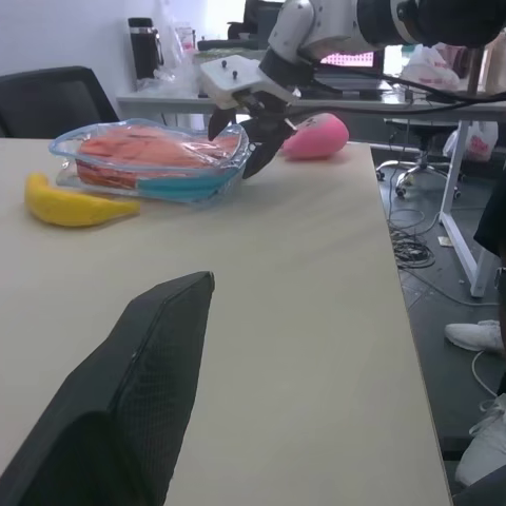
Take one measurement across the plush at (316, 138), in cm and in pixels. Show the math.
True size ≈ 9.4 cm
Endpoints: (286, 157), (342, 123)
Size in pixels = sqrt((342 - 286)^2 + (157 - 123)^2) = 66 px
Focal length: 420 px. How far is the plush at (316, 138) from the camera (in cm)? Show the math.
Depth = focal length * true size / size in pixels = 420 * 9.4 / 66 = 59.8 cm
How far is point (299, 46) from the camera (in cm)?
42.4
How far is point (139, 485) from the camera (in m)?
0.061
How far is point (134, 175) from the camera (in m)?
0.439
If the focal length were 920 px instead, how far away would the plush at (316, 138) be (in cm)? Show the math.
Depth = focal length * true size / size in pixels = 920 * 9.4 / 66 = 131.0 cm
